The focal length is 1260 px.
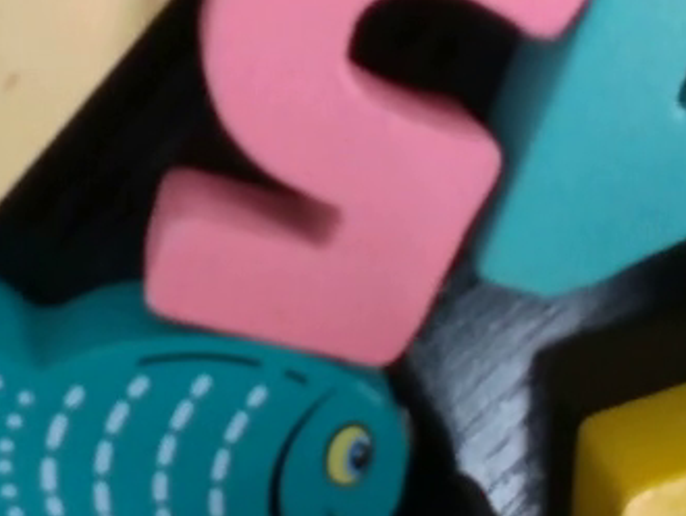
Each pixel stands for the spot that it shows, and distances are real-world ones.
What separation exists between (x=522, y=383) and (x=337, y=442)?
0.020 m

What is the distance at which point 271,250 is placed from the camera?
8.9cm

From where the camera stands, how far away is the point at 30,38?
0.086 meters

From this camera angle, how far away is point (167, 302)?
0.294 ft

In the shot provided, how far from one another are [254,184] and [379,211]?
12mm

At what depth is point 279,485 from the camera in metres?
0.097

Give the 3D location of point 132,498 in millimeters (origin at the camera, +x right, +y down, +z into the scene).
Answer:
(-16, 18, 96)

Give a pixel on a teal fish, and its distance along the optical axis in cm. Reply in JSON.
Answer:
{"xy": [142, 454], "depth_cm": 9.4}

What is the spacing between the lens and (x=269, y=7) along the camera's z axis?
0.263ft

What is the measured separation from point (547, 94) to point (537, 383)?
32 millimetres

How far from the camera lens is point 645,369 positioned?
0.361ft

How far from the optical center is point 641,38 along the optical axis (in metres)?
0.085

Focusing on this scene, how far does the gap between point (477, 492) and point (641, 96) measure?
0.123ft

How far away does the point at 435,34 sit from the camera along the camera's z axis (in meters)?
0.094

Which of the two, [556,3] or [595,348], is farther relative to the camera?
[595,348]

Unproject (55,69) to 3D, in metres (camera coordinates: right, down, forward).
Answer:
(-0.020, -0.013, 0.087)

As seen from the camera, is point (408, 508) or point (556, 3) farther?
point (408, 508)
